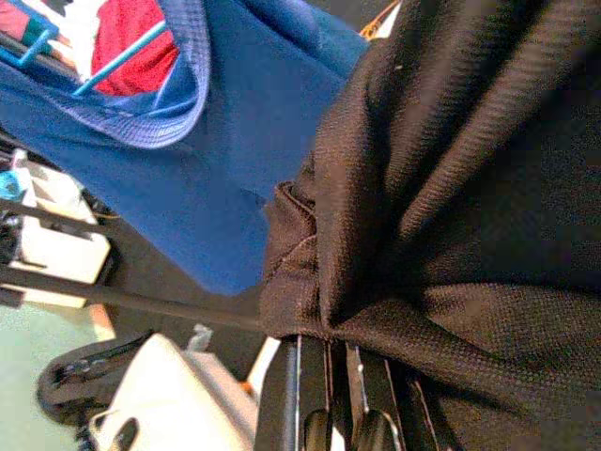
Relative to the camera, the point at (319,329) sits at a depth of 3.1 in.
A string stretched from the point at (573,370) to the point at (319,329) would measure 2.1 in.
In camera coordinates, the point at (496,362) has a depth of 2.8 in.
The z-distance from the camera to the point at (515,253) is 3.2 in.
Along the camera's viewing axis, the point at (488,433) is 2.9 in out.
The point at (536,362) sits 2.8 in from the camera.
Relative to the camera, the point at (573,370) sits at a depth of 3.1 in.
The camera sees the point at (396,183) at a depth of 3.1 in.
